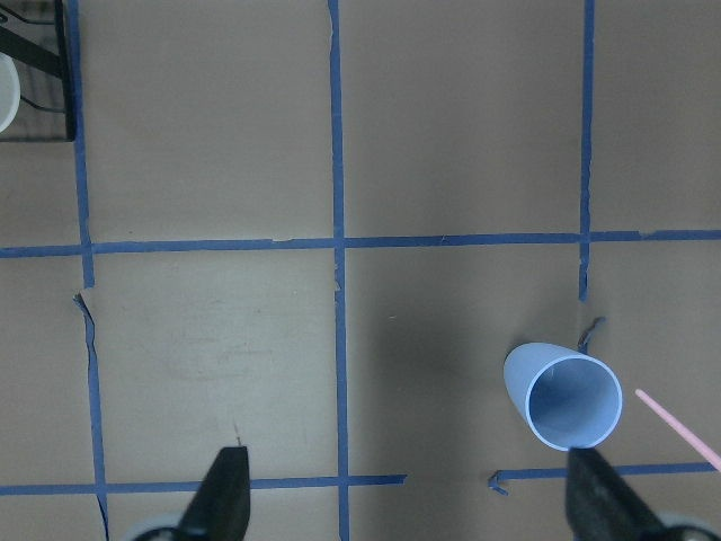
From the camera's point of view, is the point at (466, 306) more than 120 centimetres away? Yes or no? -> No
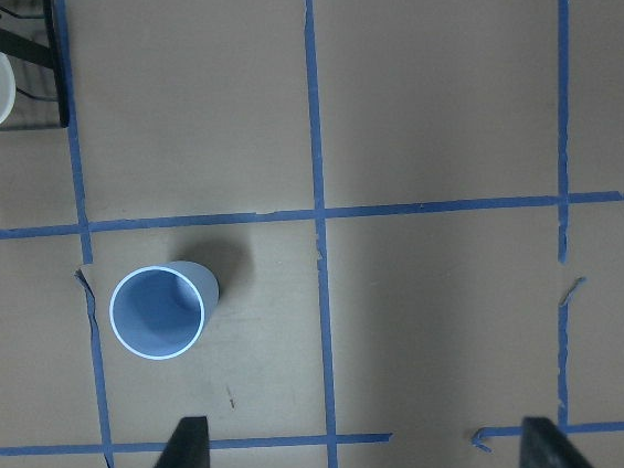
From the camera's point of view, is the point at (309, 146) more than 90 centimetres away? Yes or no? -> No
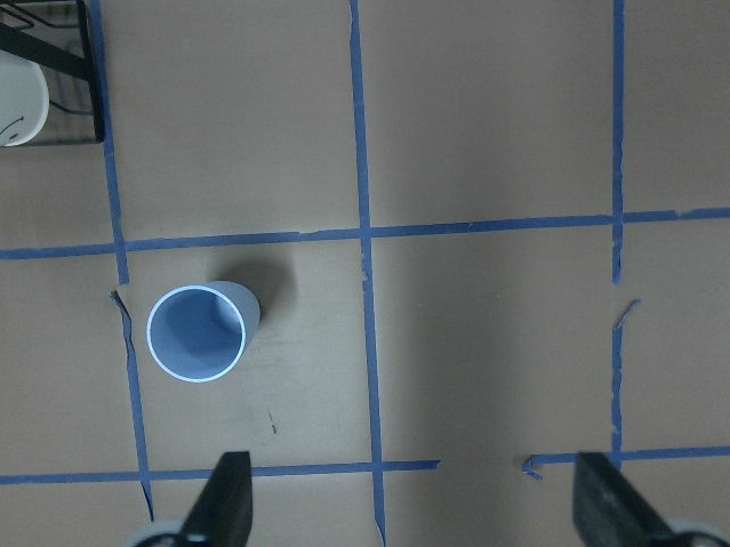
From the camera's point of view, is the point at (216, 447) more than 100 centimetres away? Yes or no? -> No
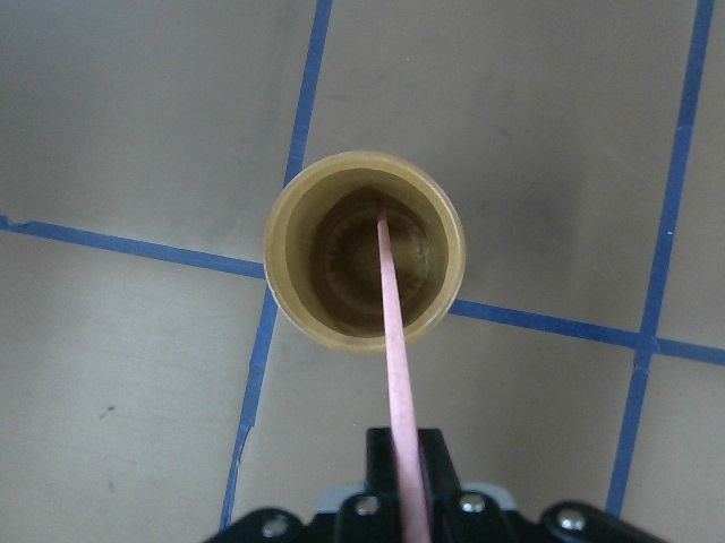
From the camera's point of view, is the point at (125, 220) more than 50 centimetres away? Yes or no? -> No
